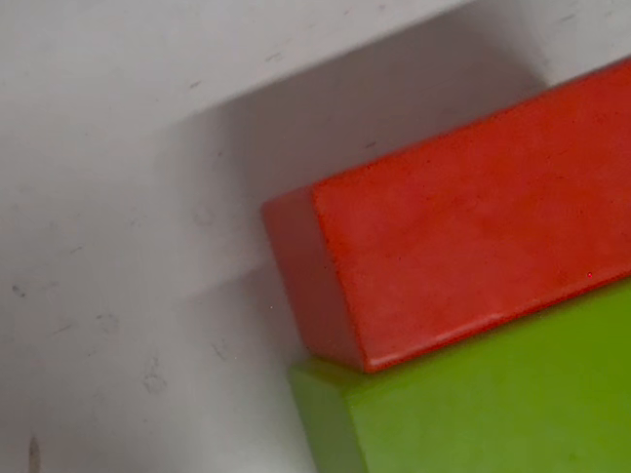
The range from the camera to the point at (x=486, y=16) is 147 mm.
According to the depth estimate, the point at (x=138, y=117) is 126 mm from the camera.
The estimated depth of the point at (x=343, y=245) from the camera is 109 mm.
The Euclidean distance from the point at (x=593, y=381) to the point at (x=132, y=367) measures 75 mm.
